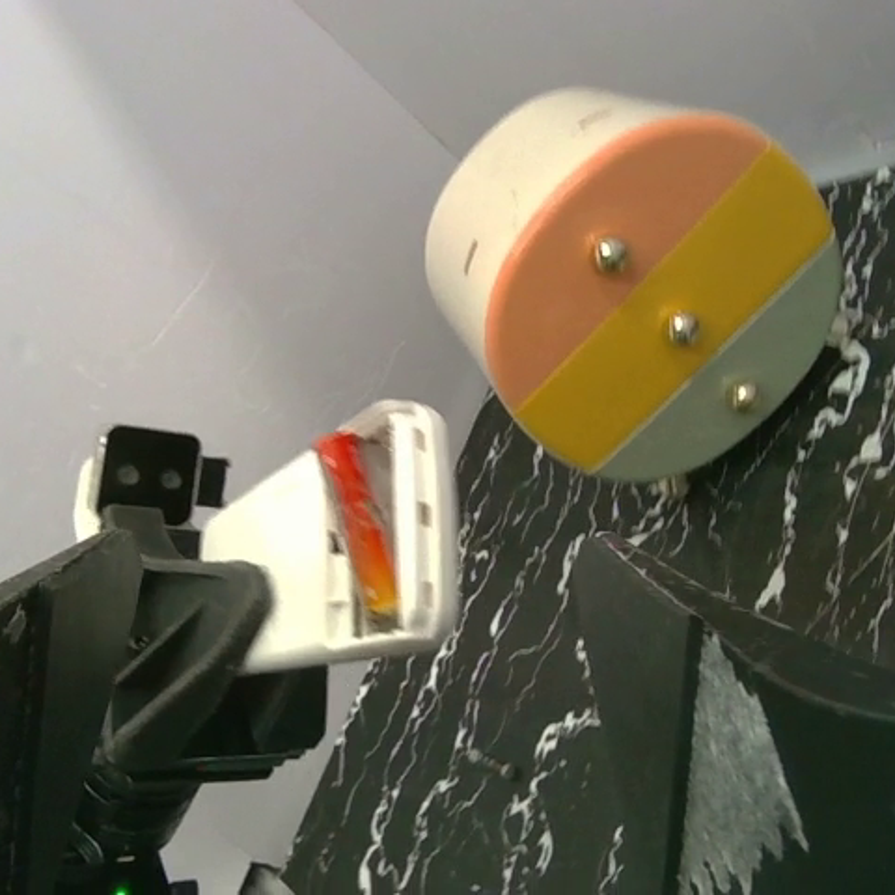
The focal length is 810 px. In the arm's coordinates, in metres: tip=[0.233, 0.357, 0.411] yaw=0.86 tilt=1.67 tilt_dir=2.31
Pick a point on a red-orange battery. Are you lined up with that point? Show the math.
Red-orange battery: pixel (362, 513)
Going straight down, the gripper lands at: (438, 600)
Error right in the image ≈ -0.010 m
Error up in the image ≈ 0.023 m
Image right, in the arm's axes = (cos(yaw), sin(yaw)) = (cos(0.86), sin(0.86)) = (0.652, 0.758)
Image up, in the arm's axes = (-sin(yaw), cos(yaw)) = (-0.758, 0.652)
Move = error right × image right + error up × image up = -0.010 × (0.652, 0.758) + 0.023 × (-0.758, 0.652) = (-0.024, 0.007) m
Target = tip + move = (0.233, 0.357) + (-0.024, 0.007) = (0.209, 0.364) m
Length of the move = √((-0.024)² + 0.007²) = 0.025 m
Lined up (within 0.02 m)? 0.025 ≥ 0.02, so no
